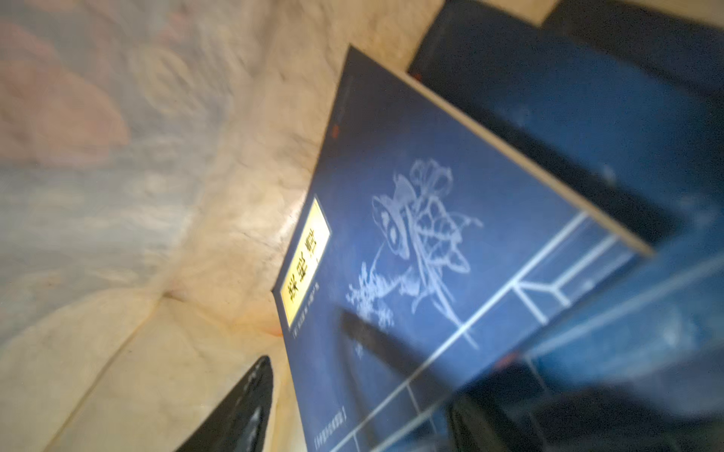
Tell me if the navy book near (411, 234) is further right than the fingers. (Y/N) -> Y
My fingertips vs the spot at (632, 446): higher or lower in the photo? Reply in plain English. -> The fingertips are higher in the photo.
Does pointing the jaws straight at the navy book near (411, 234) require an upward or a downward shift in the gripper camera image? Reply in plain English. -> Judging by the wrist camera, the tool tip reaches alignment with the navy book near (411, 234) by moving up.
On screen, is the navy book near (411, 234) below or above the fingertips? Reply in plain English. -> In the photo, the navy book near (411, 234) is above the fingertips.
